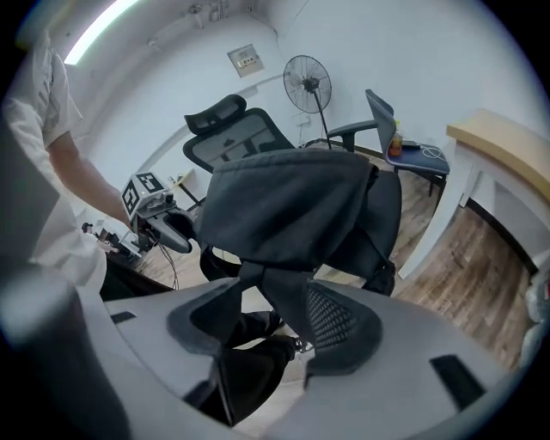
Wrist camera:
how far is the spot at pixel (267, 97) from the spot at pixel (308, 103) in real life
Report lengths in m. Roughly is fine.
0.9 m
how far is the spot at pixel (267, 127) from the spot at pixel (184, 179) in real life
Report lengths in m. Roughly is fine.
2.2 m
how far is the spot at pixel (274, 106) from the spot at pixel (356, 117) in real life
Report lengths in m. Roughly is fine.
1.5 m
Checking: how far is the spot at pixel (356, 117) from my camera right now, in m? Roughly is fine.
I'd say 1.3 m.
